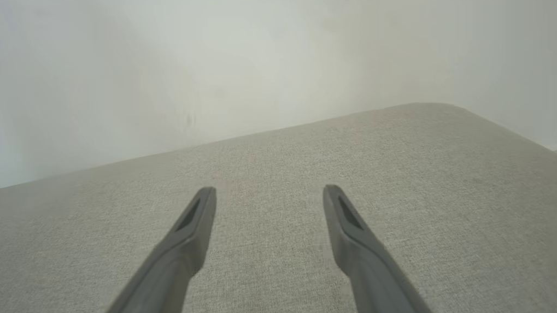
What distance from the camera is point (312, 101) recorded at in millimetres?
583

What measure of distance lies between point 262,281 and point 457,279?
13.1 centimetres

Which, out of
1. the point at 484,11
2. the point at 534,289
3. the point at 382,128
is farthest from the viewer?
the point at 484,11

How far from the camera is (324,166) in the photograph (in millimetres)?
297

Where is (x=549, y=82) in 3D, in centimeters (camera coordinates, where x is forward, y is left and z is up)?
(58.4, -60.9, 16.8)

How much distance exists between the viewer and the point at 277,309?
162 mm

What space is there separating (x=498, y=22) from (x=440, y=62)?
12.7 centimetres

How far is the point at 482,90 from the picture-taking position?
0.588m

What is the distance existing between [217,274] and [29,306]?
15.4cm

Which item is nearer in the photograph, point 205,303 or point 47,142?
point 205,303

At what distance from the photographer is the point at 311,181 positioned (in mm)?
275

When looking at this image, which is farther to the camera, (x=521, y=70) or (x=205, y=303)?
(x=521, y=70)

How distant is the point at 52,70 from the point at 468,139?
0.707 m

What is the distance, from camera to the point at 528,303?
14.1cm

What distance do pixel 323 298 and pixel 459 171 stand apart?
0.633 feet

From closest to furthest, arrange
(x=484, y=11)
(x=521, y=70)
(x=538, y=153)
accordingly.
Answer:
(x=538, y=153) < (x=484, y=11) < (x=521, y=70)

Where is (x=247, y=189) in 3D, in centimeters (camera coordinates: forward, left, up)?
(28.0, 3.2, -3.5)

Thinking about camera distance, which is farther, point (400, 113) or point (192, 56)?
point (192, 56)

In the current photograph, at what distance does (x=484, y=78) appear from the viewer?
57.6cm

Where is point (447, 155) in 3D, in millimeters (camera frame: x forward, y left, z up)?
(285, -184, 1)

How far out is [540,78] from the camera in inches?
22.83

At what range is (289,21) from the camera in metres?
0.520

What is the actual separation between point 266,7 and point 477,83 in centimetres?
47.2
